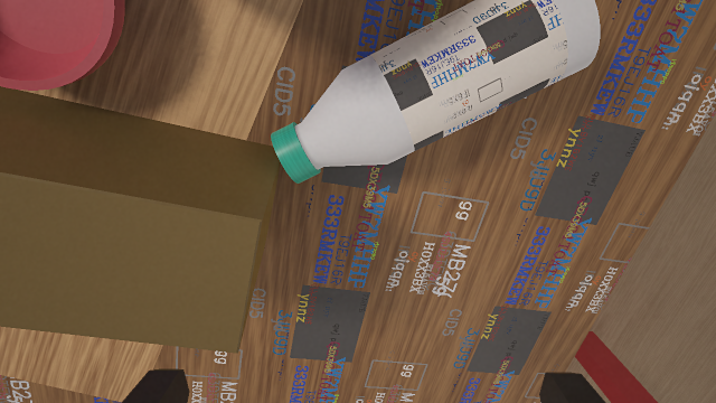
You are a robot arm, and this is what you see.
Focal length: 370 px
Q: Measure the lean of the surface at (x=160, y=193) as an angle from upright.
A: 0°
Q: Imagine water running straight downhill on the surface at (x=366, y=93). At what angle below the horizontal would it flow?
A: 35°
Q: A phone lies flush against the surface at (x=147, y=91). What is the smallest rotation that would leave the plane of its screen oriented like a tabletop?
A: 0°
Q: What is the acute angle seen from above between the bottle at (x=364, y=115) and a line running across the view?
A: 26°
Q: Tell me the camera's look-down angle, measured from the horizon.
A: 65°
